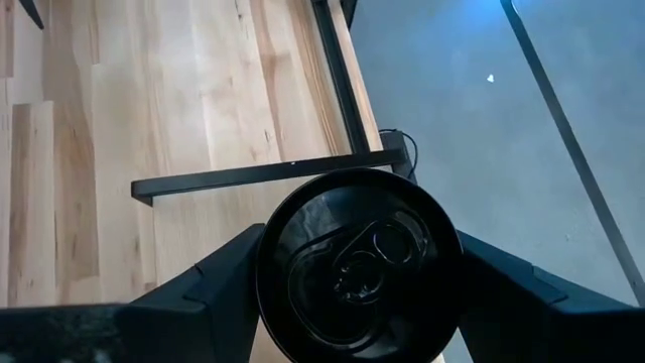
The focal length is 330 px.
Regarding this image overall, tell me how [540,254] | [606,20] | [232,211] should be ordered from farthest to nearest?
1. [606,20]
2. [540,254]
3. [232,211]

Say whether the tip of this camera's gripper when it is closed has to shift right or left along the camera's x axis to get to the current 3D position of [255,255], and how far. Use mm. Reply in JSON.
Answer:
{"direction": "left", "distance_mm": 30}

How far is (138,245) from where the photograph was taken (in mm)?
375

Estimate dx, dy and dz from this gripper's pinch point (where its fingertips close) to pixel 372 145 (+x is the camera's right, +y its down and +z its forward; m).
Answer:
(0.048, -0.067, 0.330)

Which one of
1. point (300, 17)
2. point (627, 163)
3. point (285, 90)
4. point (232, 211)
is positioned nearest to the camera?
point (232, 211)

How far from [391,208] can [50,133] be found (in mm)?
478

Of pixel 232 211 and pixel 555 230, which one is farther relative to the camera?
pixel 555 230

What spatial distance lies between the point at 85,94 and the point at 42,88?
0.167ft

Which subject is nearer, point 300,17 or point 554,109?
point 300,17

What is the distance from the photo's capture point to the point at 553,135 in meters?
1.550

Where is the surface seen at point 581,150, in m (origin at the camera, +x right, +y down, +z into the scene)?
(1.206, -0.150, 1.545)

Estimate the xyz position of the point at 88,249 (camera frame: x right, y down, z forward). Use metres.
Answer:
(-0.273, 0.077, 0.367)

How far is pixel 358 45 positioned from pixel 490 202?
0.936m

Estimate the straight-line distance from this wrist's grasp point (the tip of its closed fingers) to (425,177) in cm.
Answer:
134.9

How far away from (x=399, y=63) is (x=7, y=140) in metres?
1.471

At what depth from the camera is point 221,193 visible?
25.9cm

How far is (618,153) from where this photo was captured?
1.567 meters

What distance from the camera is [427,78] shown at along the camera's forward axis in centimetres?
155.3

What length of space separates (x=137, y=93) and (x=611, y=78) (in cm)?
221.1

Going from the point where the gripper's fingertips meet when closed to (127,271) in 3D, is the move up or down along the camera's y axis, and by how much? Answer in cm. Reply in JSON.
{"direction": "down", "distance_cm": 8.3}

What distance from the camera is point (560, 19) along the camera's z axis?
1.793 metres

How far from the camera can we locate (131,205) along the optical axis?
1.271 feet

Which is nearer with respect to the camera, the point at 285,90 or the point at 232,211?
the point at 232,211

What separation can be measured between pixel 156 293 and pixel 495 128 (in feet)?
5.539

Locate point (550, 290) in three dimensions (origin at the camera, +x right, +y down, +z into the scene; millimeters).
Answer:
(44, 22, 64)

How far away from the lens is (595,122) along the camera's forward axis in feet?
5.268

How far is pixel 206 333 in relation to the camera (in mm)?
60
